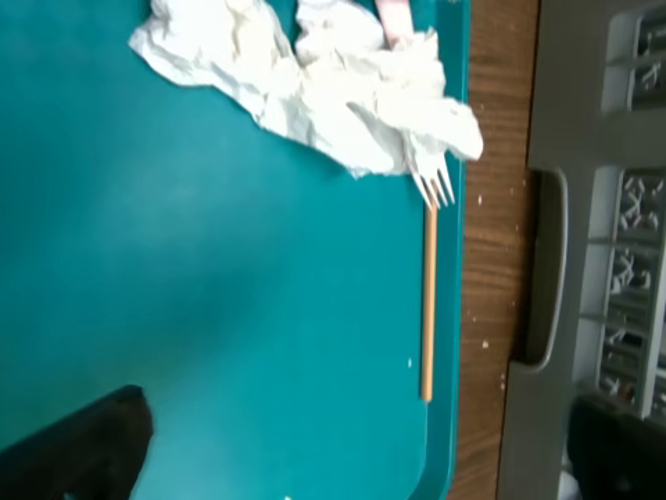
In the tool frame, the napkins at (318, 84) is offset from the fingertips by two centimetres left, five centimetres up and sixteen centimetres forward.
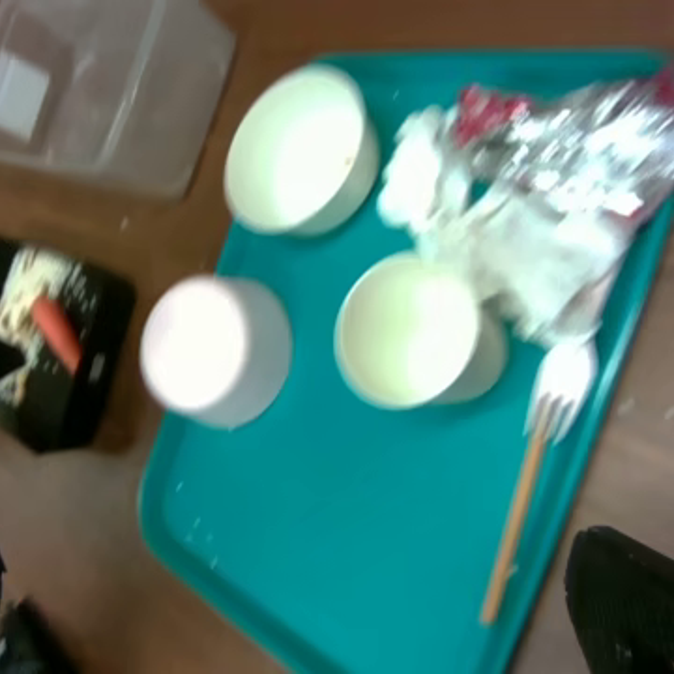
In the tool frame, the napkins at (427, 178) is offset from the fingertips by nine centimetres right, zero centimetres up and thirty-two centimetres forward.
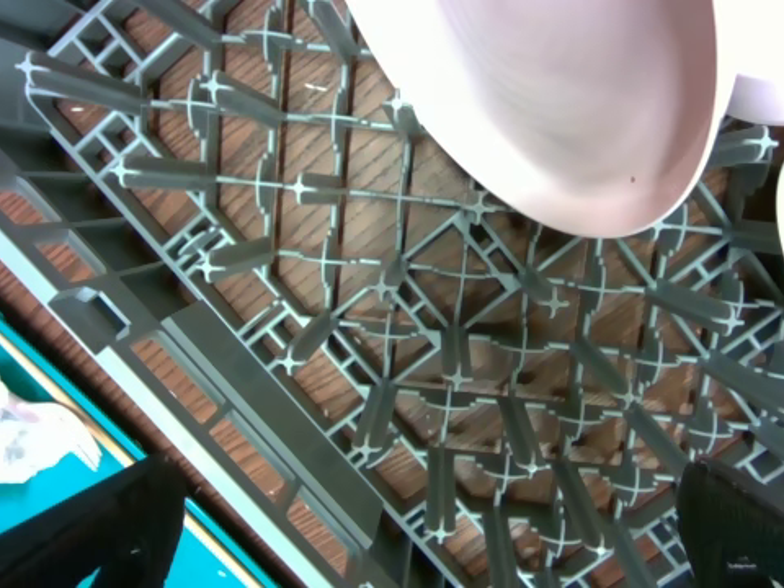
In the tool frame, the white bowl at (567, 113) is offset from the fingertips by five centimetres right, five centimetres up and thirteen centimetres forward.
